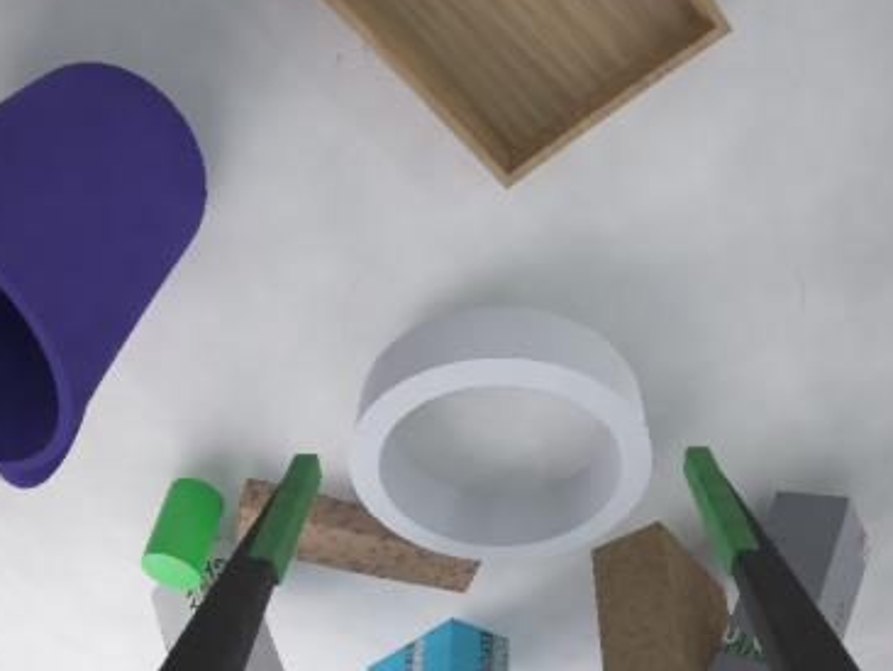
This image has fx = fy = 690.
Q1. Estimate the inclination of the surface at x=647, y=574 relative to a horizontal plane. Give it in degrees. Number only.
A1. 90

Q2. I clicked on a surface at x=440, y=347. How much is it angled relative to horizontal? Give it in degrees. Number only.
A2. 90

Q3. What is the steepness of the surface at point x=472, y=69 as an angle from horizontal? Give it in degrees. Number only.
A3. 0

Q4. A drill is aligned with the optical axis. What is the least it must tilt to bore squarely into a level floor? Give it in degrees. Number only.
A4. 38

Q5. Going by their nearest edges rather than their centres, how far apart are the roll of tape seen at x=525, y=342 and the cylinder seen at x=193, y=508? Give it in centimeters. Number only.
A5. 7

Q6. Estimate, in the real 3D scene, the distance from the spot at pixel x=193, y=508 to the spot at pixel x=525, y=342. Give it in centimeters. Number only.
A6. 15

